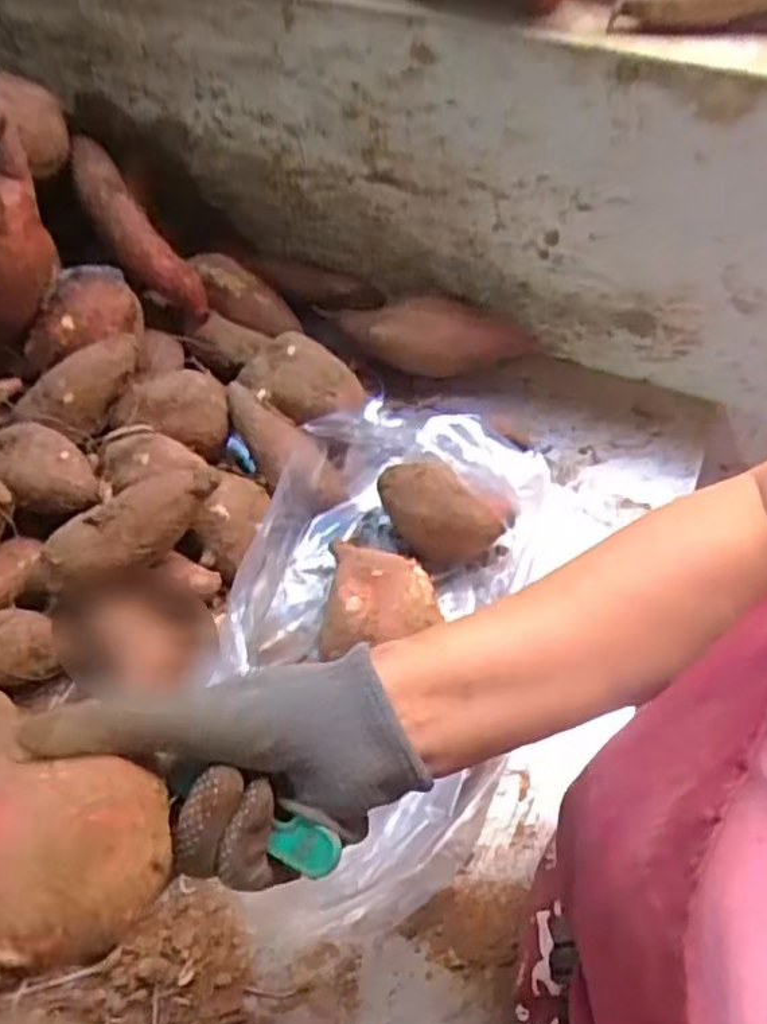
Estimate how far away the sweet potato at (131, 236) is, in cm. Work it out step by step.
Edge pixels: (71, 138), (206, 313)
True size ~ 17.1 cm
Size in the image = sqrt((206 - 71)**2 + (313 - 138)**2) = 221 px
Focal length ~ 800 px
Depth = focal length * true size / size in the image = 800 * 17.1 / 221 = 61.9 cm
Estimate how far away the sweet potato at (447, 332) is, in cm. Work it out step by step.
Edge pixels: (346, 337), (531, 337)
True size ~ 15.3 cm
Size in the image = 531 - 346 = 185 px
Depth = focal length * true size / size in the image = 800 * 15.3 / 185 = 66.2 cm
